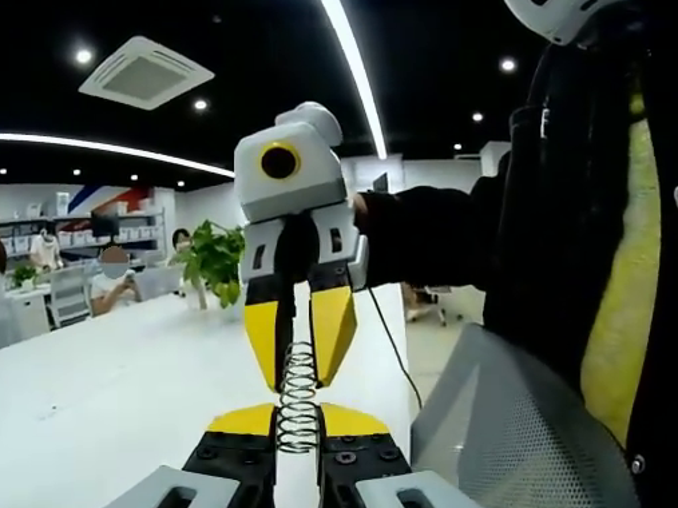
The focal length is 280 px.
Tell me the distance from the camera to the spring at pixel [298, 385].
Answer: 11.1 cm
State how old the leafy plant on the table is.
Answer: I can't tell the plant's age from the photo.
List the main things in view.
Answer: Two grippers, a spring, a white table, a green plant, people, chairs, shelves, ceiling lights
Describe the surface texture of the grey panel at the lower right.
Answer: It is covered in a pattern of many tiny dots or holes.
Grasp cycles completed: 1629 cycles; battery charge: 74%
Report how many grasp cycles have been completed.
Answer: 1629 grasp cycles have been completed.
